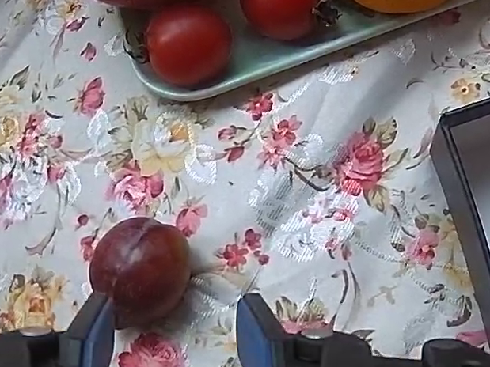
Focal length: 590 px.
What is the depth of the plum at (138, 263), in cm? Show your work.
Actual size ≈ 3.7 cm
Opposite edges: (113, 226), (171, 311)
Size in the image = √((171 − 113)² + (311 − 226)²) = 103 px
Distance from the camera = focal length × actual size / size in the image = 590 × 3.7 / 103 = 21.2 cm
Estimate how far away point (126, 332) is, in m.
0.221
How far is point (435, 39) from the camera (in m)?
0.219
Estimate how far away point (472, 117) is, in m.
0.174
